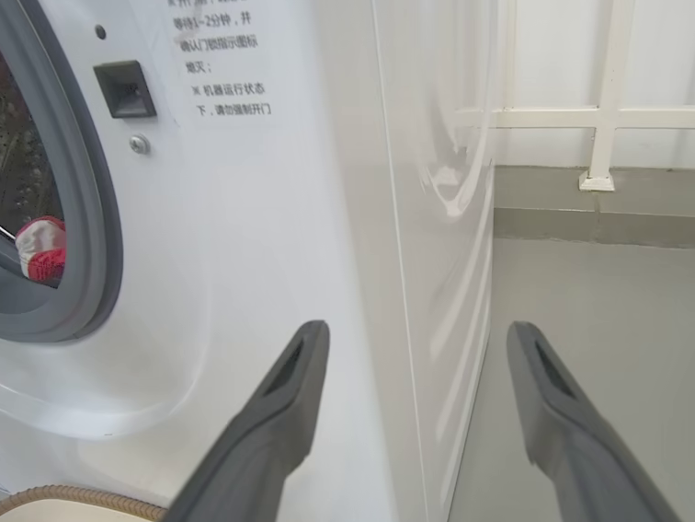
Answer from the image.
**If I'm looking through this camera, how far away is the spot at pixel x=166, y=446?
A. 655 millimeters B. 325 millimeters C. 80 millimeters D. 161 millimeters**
B

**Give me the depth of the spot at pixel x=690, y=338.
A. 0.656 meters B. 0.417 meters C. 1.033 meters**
A

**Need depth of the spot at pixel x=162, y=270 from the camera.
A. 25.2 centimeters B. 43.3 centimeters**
A

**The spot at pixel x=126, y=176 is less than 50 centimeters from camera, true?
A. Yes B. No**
A

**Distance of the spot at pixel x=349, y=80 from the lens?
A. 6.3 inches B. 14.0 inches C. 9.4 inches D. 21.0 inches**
A

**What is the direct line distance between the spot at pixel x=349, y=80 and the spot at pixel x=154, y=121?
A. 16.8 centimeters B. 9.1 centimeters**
B

